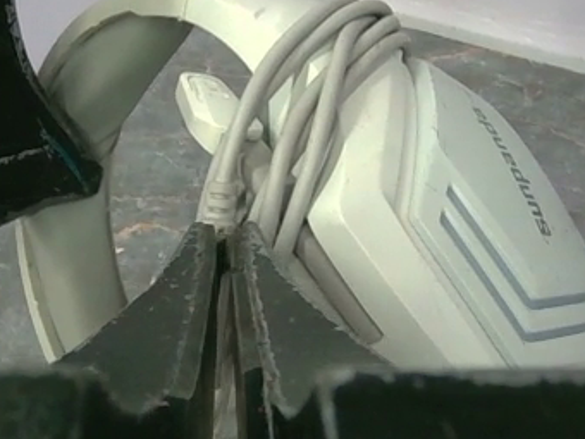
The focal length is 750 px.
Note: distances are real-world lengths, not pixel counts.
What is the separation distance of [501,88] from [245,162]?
0.478m

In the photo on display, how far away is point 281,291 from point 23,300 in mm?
503

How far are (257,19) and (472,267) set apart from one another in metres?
0.077

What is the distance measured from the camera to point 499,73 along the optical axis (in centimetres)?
61.0

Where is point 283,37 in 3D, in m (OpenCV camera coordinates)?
(-0.002, -0.042, 0.167)

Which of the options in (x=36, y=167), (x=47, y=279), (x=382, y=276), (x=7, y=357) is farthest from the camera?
(x=7, y=357)

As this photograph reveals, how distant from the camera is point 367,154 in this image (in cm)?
16.0

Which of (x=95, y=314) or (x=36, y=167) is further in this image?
(x=95, y=314)

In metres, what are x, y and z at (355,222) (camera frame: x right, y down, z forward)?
(0.012, 0.000, 0.154)

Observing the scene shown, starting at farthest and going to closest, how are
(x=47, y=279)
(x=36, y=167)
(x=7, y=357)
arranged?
1. (x=7, y=357)
2. (x=47, y=279)
3. (x=36, y=167)

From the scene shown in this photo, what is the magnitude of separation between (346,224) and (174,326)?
2.63 inches

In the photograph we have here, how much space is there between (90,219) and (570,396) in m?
0.246

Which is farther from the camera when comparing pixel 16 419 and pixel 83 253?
pixel 83 253

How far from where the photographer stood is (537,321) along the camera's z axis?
16.4 centimetres

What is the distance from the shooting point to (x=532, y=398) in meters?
0.035

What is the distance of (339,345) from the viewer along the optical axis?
8.8cm

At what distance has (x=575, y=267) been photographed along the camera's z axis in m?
0.178

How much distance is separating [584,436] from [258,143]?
0.137 meters

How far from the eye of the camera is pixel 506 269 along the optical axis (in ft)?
0.539

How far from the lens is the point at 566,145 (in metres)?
0.549

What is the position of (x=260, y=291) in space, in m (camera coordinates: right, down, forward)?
(-0.005, 0.010, 0.106)

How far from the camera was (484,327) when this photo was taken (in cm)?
15.9
